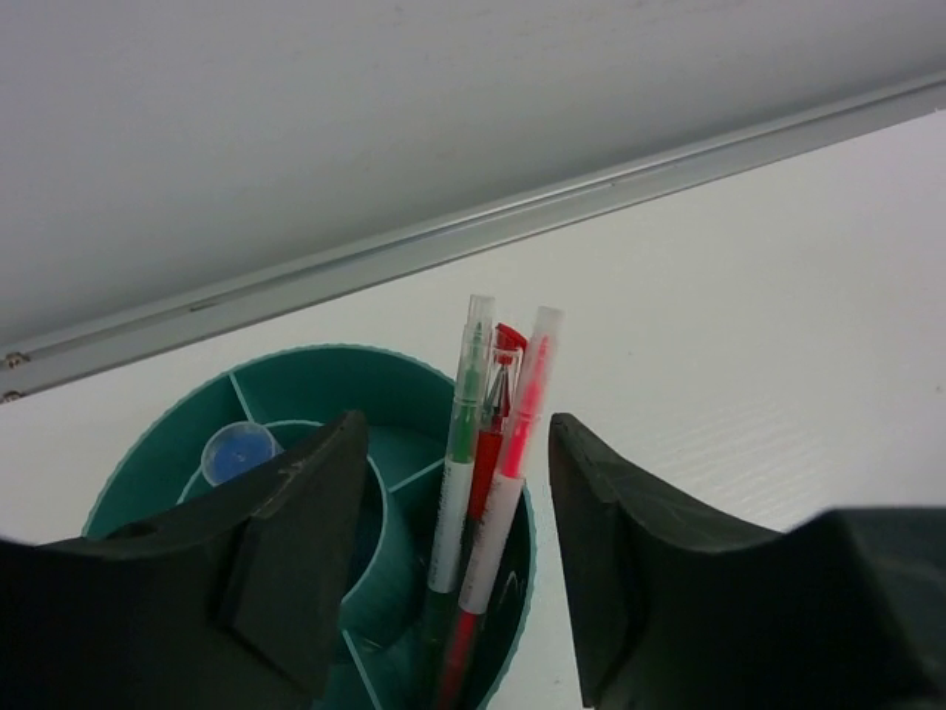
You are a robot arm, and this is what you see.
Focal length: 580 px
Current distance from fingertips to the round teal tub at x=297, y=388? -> 10.4 centimetres.
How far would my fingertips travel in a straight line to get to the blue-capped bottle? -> 5.2 centimetres.
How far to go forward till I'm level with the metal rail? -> 24.1 centimetres.
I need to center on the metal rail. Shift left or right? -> Right.
